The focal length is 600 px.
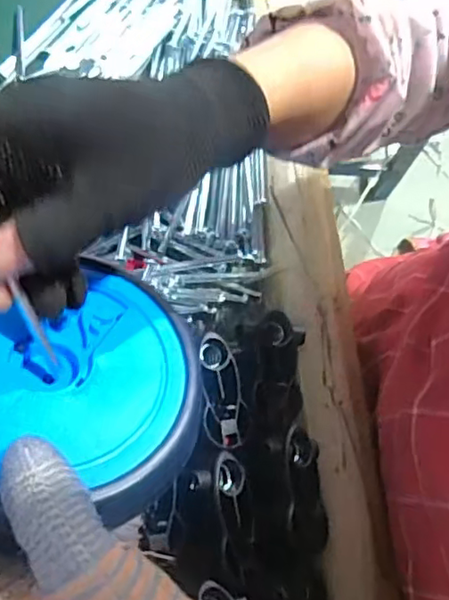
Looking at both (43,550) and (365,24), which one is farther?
(365,24)

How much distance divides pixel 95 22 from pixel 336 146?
28.5 cm

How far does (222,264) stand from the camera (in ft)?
1.349

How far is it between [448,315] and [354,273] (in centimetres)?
21.9

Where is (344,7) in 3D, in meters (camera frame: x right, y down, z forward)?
(0.058, -0.142, 0.282)

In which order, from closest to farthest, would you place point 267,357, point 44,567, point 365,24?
1. point 44,567
2. point 365,24
3. point 267,357

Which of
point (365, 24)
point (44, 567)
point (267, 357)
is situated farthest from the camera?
point (267, 357)

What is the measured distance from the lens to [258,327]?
1.162 feet

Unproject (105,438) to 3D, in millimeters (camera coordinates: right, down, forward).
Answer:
(-48, 54, 239)

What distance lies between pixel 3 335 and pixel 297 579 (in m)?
0.192

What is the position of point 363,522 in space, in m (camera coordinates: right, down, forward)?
(0.073, 0.119, 0.345)

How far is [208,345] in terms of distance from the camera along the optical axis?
348mm

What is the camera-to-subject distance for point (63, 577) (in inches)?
7.29

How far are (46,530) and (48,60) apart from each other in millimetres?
393

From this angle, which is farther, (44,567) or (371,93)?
(371,93)

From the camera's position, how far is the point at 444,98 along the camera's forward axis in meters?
0.333

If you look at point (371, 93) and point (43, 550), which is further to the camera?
point (371, 93)

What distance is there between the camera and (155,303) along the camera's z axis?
28.6 cm

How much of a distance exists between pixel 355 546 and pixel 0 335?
220 mm

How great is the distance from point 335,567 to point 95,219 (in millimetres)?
229

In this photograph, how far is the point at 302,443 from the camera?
0.342m

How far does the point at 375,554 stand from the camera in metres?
0.347

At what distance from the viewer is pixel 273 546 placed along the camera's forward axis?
32.2 centimetres
